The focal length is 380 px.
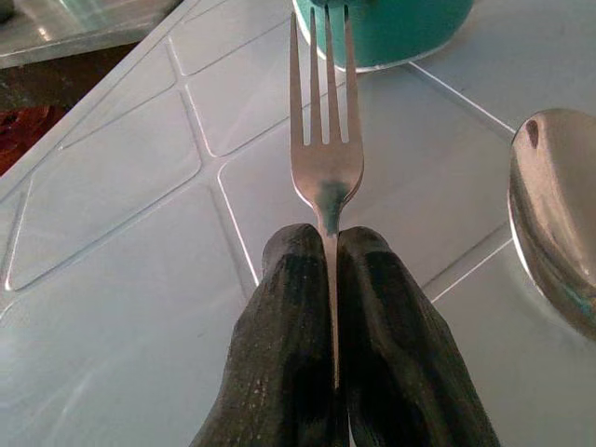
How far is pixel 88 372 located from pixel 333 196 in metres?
0.097

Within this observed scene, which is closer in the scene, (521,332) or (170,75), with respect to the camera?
(521,332)

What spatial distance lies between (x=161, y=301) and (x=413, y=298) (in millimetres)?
95

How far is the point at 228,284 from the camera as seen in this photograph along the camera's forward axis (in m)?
0.127

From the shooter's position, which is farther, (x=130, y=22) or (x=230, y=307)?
(x=130, y=22)

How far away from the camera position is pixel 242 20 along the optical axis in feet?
0.911

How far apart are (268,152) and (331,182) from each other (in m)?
0.055

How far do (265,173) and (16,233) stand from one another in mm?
131

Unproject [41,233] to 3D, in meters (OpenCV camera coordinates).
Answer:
(-0.122, 0.007, 0.178)

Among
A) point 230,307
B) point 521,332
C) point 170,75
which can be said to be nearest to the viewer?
point 521,332

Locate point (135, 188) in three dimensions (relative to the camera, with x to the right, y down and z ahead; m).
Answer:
(-0.078, -0.015, 0.179)

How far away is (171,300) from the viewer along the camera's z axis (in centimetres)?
13.0

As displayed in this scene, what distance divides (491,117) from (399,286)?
10.4 centimetres

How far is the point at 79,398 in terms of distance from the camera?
0.381ft

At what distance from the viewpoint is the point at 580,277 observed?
89 millimetres

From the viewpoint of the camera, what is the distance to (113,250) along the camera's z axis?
0.155 metres

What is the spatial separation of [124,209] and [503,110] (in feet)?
0.535

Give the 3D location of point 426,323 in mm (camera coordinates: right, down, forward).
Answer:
(21, 17, 63)

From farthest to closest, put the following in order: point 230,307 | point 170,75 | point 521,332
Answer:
point 170,75, point 230,307, point 521,332

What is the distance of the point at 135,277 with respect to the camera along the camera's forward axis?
0.466 feet

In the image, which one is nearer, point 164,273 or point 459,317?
point 459,317

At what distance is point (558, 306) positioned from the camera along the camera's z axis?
9.3 cm

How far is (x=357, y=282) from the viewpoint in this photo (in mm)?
72
